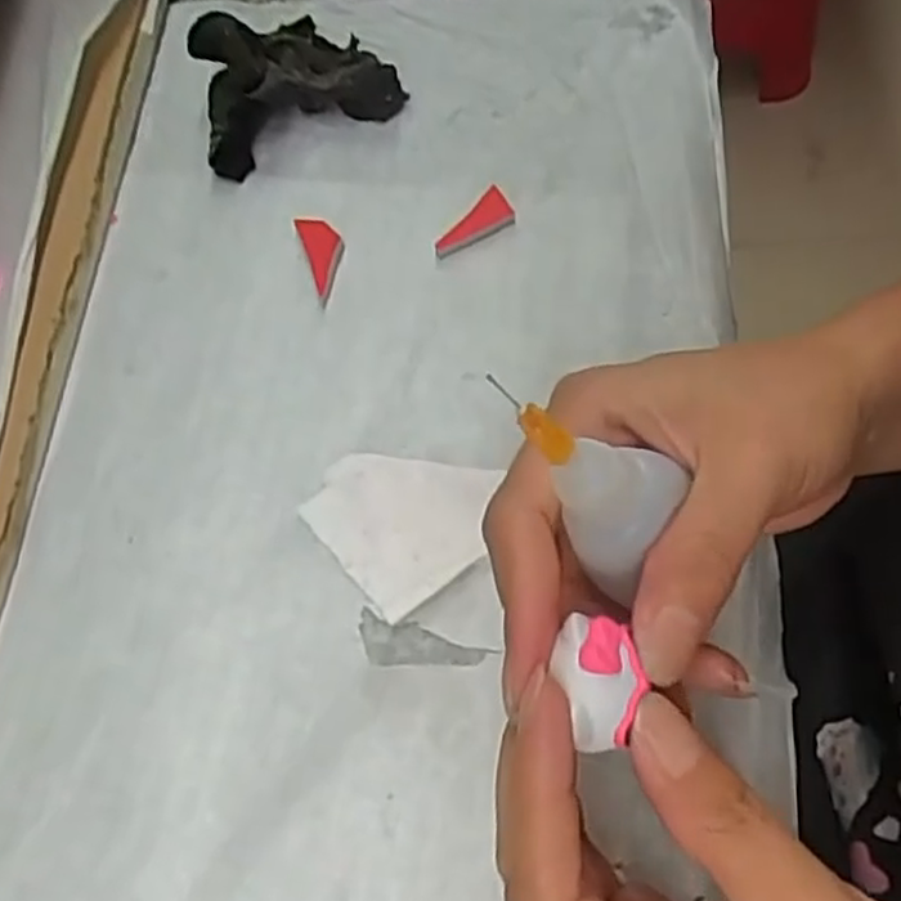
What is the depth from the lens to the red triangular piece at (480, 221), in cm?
34.8
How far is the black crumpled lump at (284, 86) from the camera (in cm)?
37.1
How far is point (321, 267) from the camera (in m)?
0.345
